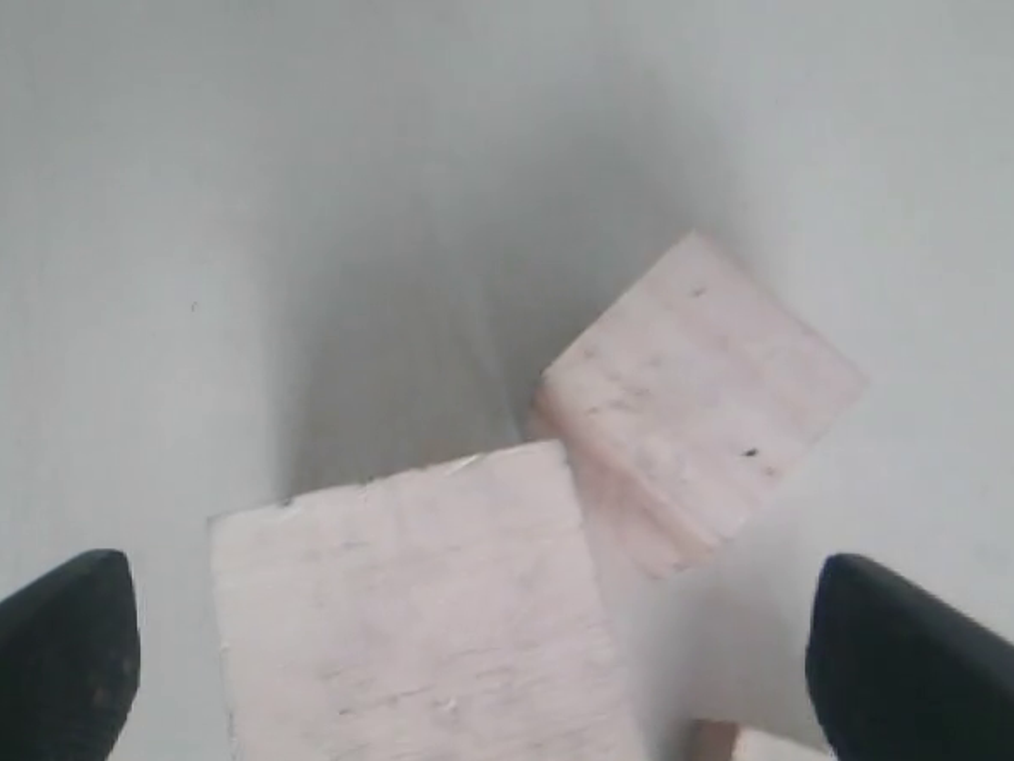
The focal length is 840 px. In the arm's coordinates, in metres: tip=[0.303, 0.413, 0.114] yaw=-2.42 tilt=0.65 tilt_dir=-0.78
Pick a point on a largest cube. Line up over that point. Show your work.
Largest cube: at (423, 635)
Where the gripper would land: (479, 613)
Offset right in the picture ≈ -0.012 m
Offset up in the picture ≈ -0.004 m
Picture right, in the arm's axes = (cos(yaw), sin(yaw)) = (cos(-2.42), sin(-2.42)) = (-0.751, -0.661)
Picture up, in the arm's axes = (-sin(yaw), cos(yaw)) = (0.661, -0.751)
Move = offset right · picture right + offset up · picture up = -0.012 · (-0.751, -0.661) + (-0.004) · (0.661, -0.751) = (0.006, 0.011) m
Target = tip + move = (0.303, 0.413) + (0.006, 0.011) = (0.309, 0.424) m
Distance to move = √(0.006² + 0.011²) = 0.013 m
Lined up before moving (within 0.02 m)? 0.013 < 0.02, so yes
